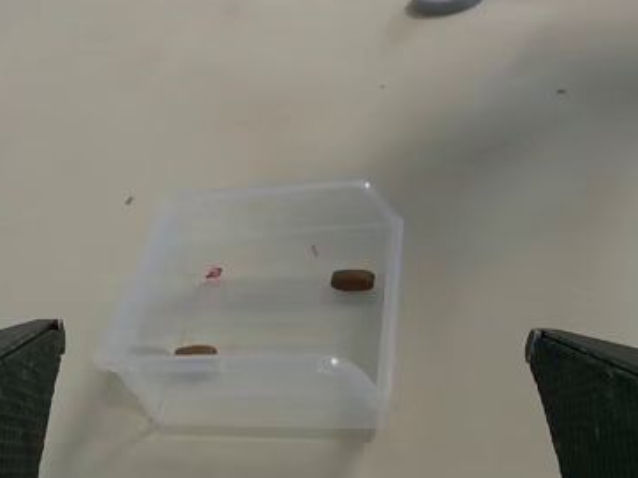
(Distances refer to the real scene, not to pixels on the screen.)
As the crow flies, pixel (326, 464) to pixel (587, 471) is 16 cm.
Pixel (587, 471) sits 9 cm from the camera.
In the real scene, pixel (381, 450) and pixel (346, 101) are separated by 26 cm, point to point.
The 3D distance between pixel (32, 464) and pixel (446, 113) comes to 34 cm.
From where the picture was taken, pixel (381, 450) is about 23 cm away.
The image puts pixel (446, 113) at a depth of 40 cm.
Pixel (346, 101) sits 44 cm from the camera.
